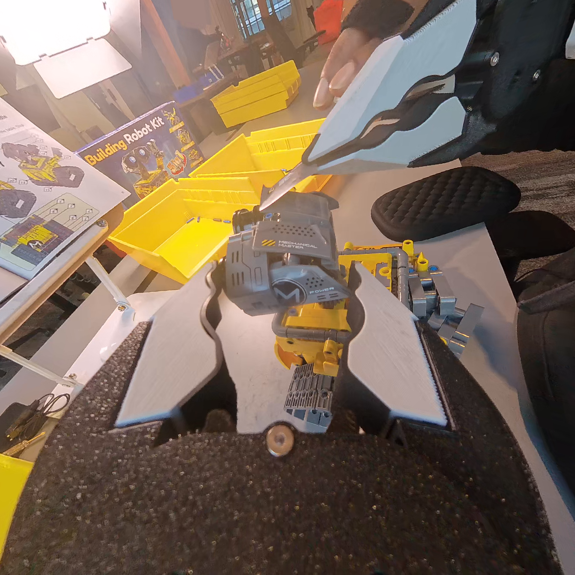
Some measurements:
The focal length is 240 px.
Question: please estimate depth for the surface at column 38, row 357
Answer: 453 millimeters.

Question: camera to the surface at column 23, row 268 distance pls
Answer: 257 millimeters.

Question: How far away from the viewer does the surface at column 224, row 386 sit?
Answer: 72 millimeters.

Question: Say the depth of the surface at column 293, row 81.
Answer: 928 millimeters.

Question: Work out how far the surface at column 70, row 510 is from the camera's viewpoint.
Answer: 45 millimeters.

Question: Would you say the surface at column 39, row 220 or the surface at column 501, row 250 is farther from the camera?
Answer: The surface at column 501, row 250.

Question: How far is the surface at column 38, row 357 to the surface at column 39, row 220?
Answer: 328 millimeters.

